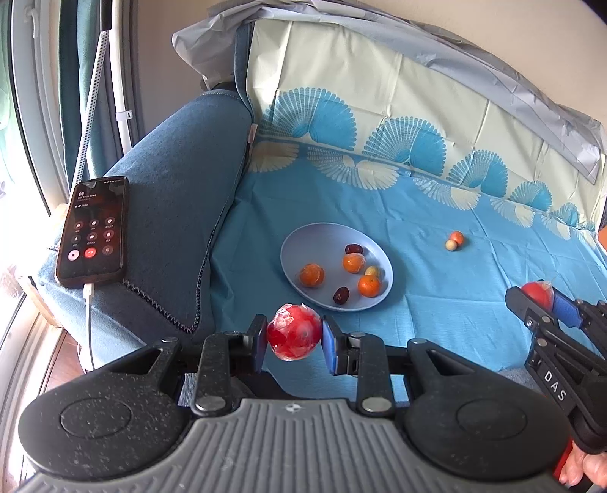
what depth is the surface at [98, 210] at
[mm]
265

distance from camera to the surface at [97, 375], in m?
0.061

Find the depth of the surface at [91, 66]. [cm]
47.9

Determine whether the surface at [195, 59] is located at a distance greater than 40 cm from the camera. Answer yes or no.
yes

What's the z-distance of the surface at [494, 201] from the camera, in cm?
78.5

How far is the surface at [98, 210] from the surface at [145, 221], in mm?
62

